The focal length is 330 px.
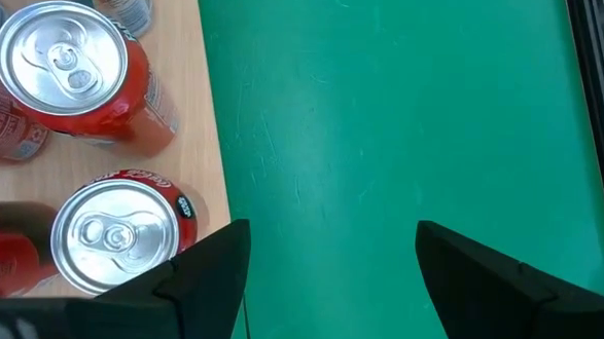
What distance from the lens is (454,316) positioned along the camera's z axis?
84 millimetres

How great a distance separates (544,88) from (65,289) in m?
0.539

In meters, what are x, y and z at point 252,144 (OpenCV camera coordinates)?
(-0.049, -0.025, 0.332)

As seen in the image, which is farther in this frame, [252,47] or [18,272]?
[252,47]

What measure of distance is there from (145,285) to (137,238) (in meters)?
0.096

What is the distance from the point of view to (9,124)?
0.209m

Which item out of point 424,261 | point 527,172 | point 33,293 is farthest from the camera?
point 527,172

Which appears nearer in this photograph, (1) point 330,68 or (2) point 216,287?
(2) point 216,287

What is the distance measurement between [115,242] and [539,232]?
1.413ft

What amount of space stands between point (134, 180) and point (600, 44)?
0.550m

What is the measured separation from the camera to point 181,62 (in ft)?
0.933

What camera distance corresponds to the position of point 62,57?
153 mm

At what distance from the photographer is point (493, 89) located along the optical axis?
0.394 meters

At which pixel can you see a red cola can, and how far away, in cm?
(115, 237), 14.7 cm

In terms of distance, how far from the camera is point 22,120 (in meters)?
0.218

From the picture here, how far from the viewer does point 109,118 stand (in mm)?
165

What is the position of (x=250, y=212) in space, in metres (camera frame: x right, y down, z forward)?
(-0.050, 0.041, 0.323)

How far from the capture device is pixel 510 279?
2.61 inches
